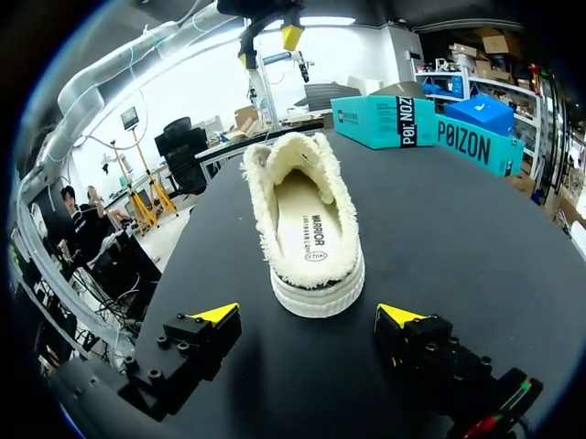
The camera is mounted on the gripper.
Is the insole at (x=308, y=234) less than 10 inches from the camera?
yes
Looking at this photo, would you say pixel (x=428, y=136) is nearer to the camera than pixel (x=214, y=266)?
no
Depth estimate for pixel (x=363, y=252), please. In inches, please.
7.2 inches
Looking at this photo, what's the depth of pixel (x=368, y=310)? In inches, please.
5.3 inches
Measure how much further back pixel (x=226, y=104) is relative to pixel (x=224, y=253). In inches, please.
94.1 inches
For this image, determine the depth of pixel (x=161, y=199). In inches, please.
100.6 inches
